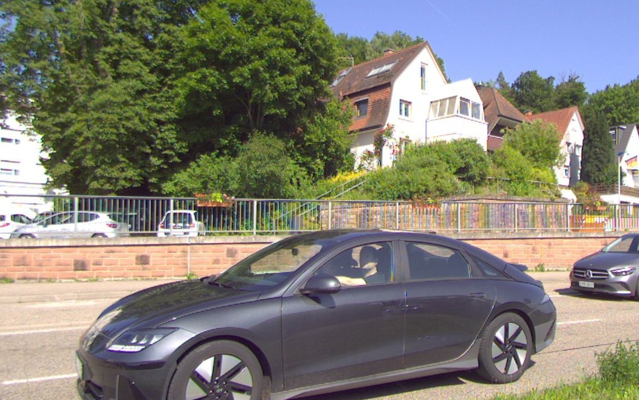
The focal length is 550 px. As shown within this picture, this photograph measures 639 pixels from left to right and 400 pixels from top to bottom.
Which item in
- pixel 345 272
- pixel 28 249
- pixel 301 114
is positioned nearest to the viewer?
pixel 345 272

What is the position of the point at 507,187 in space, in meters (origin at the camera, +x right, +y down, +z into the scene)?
(9.95, -0.64, 28.44)

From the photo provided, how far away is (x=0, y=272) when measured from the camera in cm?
1330

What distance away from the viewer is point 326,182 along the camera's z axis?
89.6 feet

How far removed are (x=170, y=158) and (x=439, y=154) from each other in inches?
594

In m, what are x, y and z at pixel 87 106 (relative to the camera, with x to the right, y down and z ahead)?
(-11.25, -4.39, 28.07)

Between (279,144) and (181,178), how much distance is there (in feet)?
16.8

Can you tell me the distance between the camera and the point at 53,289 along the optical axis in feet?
37.3

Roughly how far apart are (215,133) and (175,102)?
95.5 inches

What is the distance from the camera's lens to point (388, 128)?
28.0m

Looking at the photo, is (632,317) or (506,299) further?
(632,317)

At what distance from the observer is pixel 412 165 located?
25320 mm

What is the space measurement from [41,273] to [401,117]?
2556 centimetres

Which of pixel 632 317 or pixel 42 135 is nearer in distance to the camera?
pixel 632 317

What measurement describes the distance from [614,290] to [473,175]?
1386 centimetres

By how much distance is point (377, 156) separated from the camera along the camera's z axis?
28842 mm

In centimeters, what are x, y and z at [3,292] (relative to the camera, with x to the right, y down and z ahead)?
(-601, 171, 1090)

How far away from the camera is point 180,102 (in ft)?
90.7

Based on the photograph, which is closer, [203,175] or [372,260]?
[372,260]

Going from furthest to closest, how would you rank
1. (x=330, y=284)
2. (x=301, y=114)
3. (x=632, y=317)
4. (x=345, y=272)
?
1. (x=301, y=114)
2. (x=632, y=317)
3. (x=345, y=272)
4. (x=330, y=284)

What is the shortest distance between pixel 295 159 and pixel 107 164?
9.24 meters

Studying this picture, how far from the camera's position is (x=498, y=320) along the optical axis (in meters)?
5.35

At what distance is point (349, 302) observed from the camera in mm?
4541
